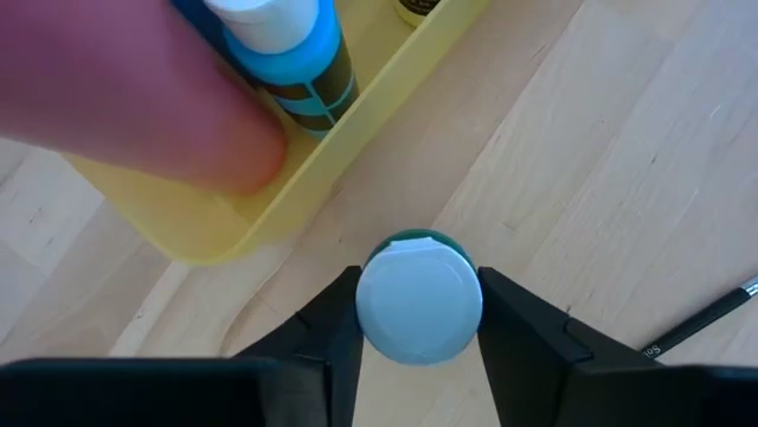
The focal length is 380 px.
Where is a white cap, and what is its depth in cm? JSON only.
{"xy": [419, 300], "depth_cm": 8.1}
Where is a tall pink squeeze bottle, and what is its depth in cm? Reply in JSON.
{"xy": [130, 96], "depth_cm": 8.5}
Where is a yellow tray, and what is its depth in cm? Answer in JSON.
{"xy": [354, 119], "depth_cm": 12.6}
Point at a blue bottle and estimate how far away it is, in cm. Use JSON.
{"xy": [284, 53], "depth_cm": 10.7}
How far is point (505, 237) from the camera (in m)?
0.178
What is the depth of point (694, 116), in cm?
17.8
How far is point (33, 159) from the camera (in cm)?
19.2
